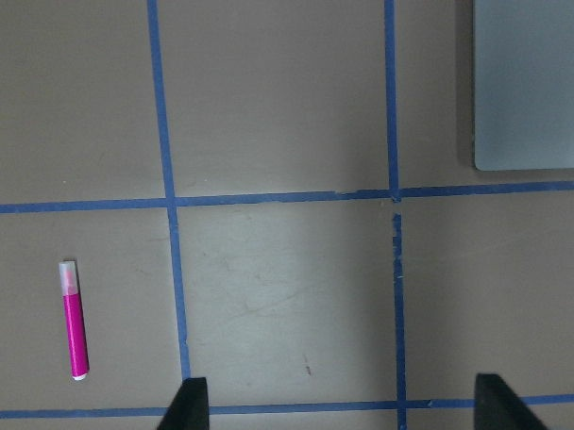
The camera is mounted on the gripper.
**Project the fingertip-to-magenta pen vector onto the approach axis: how long is it (cm)?**
31.2 centimeters forward.

**Give the lateral move that would center the gripper on the magenta pen. Use cm.**
From here, 26.9 centimeters left.

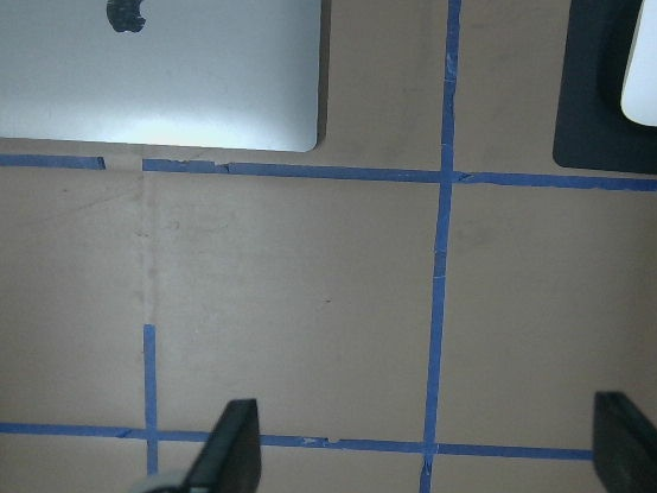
**Project the fingertip-to-silver-grey notebook vector onto the approach axis: how long is it (cm)?**
29.1 centimeters forward.

**Give the lateral move that would center the gripper on the silver-grey notebook. Use cm.**
From here, 19.5 centimeters left.

